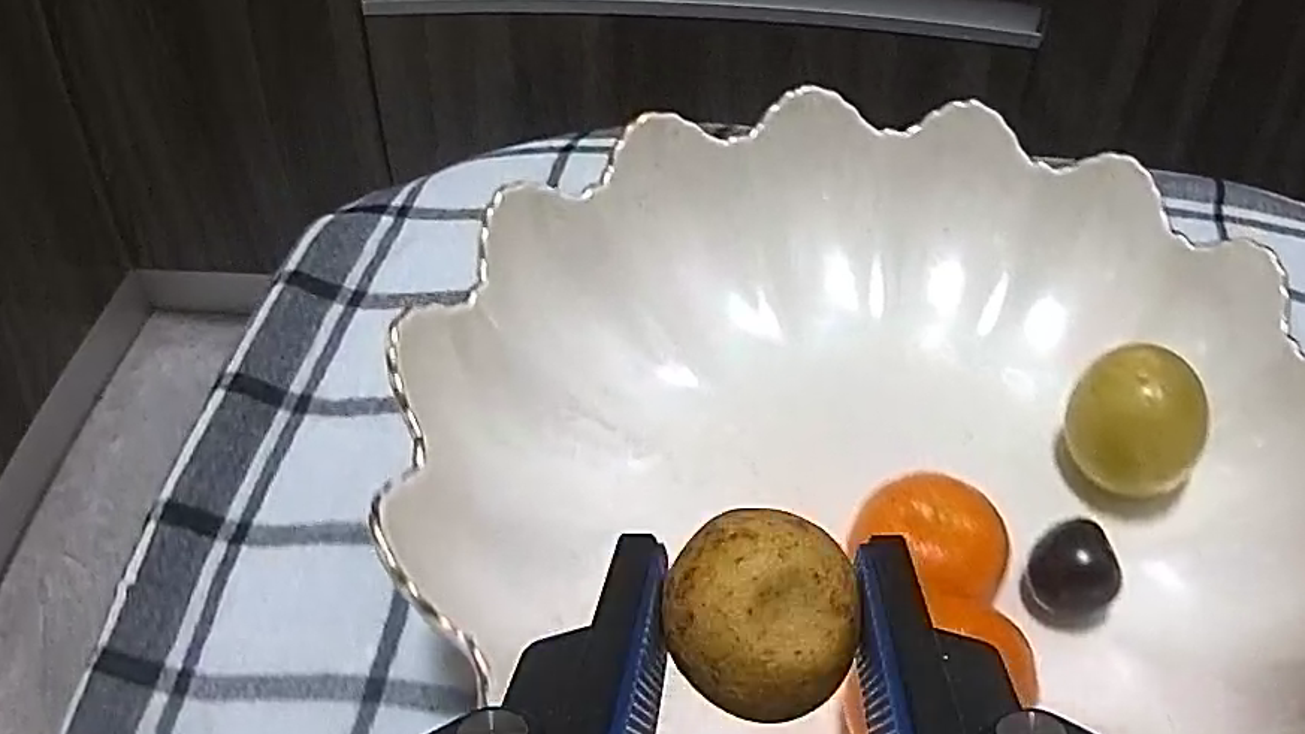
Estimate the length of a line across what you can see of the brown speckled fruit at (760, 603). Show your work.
True span ≈ 2.6 cm
Edge pixels: (760, 509), (760, 721)
Span in pixels = 721 − 509 = 212 px
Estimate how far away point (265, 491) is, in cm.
26.0
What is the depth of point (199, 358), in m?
0.944
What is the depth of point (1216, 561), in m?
0.254
